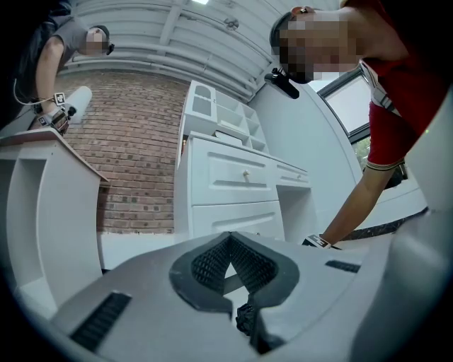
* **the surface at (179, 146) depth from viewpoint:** 0.69 m
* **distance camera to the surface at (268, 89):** 1.61 m
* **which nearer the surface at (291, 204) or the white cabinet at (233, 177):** The white cabinet at (233, 177)
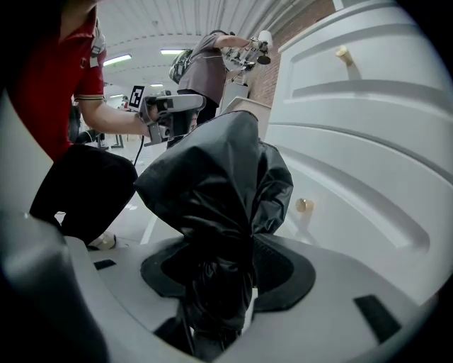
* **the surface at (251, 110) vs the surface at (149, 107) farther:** The surface at (251, 110)
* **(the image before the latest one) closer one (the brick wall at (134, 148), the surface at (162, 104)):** The brick wall at (134, 148)
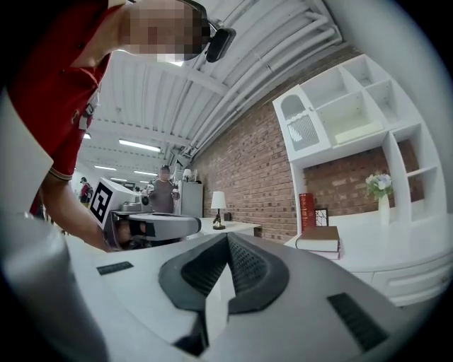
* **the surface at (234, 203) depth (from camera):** 1.64 m
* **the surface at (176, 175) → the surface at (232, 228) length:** 2.32 m
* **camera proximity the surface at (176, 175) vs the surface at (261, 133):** The surface at (261, 133)
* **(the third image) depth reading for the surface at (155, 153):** 3.75 m
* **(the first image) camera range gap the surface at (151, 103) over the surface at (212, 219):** 0.65 m
